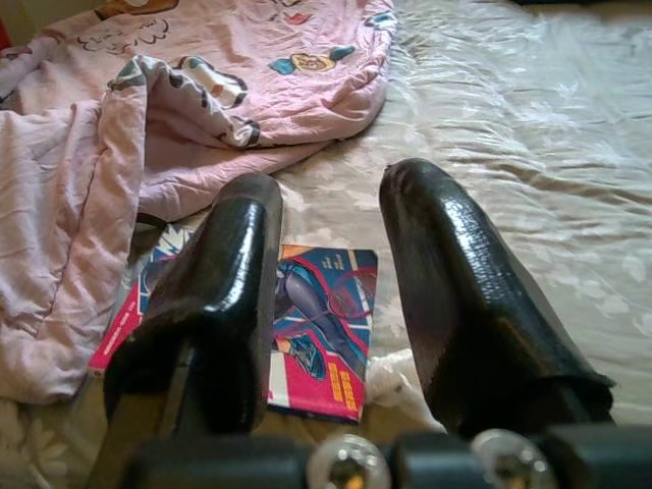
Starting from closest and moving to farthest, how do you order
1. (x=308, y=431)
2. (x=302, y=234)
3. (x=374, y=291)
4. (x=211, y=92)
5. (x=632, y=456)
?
1. (x=632, y=456)
2. (x=308, y=431)
3. (x=374, y=291)
4. (x=302, y=234)
5. (x=211, y=92)

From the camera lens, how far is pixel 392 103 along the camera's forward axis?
0.59m

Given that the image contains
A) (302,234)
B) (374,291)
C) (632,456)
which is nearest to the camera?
(632,456)

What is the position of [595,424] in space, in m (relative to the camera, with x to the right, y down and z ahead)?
(0.041, 0.027, 0.062)

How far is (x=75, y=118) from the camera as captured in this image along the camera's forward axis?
0.36 m

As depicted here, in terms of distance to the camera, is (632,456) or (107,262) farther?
(107,262)

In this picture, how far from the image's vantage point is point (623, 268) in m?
0.38

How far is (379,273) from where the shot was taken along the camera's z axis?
365 millimetres

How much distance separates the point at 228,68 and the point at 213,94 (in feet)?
0.28

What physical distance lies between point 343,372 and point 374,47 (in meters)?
0.54

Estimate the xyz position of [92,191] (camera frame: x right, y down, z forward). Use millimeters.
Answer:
(-195, -46, 340)

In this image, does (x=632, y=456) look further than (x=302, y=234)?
No

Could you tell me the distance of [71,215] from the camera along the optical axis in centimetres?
33.0

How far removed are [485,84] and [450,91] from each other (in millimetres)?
67

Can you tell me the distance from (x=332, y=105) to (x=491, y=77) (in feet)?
1.04

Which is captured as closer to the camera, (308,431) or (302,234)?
(308,431)

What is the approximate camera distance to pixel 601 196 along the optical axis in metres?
0.45

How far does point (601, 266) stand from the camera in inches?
14.96

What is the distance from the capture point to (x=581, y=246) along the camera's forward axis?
1.308 feet

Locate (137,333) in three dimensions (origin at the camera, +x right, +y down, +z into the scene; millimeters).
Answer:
(-32, 15, 68)

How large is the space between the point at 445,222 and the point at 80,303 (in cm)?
31.9

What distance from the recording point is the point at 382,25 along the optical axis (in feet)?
2.29

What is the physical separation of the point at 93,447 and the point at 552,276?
396mm
